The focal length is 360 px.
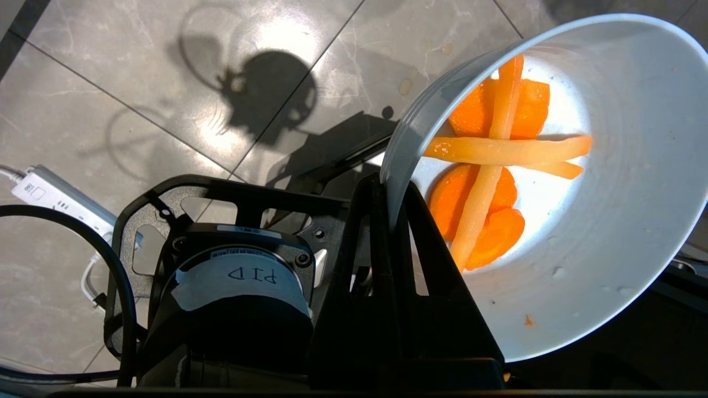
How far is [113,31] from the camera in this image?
574mm

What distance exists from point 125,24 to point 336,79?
0.36 metres

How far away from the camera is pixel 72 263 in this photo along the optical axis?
698mm

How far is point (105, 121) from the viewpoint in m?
0.62

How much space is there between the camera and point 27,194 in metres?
0.60

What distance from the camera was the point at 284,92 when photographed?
679 mm

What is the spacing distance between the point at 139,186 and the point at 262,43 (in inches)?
13.85

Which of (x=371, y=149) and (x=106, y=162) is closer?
(x=371, y=149)

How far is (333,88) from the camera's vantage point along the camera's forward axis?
701mm

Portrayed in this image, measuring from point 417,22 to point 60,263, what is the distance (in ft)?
2.75

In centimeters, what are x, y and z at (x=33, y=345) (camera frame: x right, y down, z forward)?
(-67.2, 29.5, 74.7)

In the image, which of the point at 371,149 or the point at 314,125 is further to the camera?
the point at 314,125

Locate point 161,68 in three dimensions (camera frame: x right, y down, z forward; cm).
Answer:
(-33.0, -23.4, 61.0)

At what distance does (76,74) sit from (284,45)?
13.56 inches

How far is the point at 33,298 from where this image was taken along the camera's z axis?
70.7cm

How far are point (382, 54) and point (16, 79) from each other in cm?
61.3

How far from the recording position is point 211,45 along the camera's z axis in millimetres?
618

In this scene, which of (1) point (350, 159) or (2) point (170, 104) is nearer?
(1) point (350, 159)

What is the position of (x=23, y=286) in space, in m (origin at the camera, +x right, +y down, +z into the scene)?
(-0.644, 0.159, 0.693)

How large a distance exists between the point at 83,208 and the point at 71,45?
0.895ft

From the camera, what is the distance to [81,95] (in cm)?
59.5
